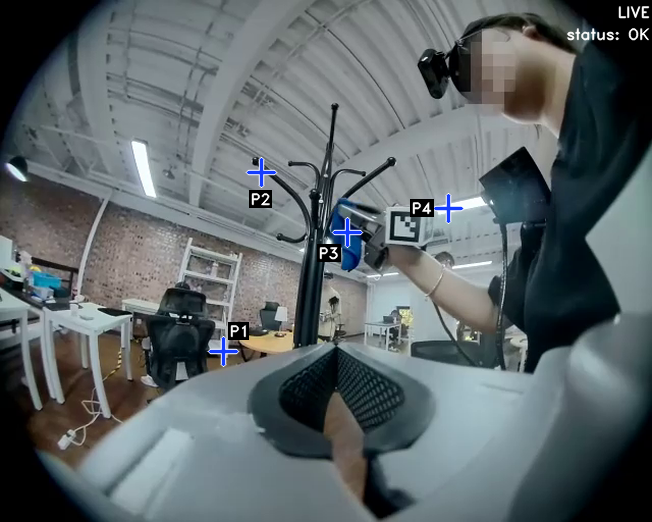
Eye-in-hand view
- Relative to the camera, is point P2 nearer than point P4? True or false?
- false
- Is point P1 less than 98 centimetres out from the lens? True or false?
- false
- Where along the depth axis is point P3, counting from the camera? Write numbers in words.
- thirty-four centimetres
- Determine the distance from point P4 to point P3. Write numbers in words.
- one hundred eighty-five centimetres
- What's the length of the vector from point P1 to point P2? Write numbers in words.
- three hundred four centimetres
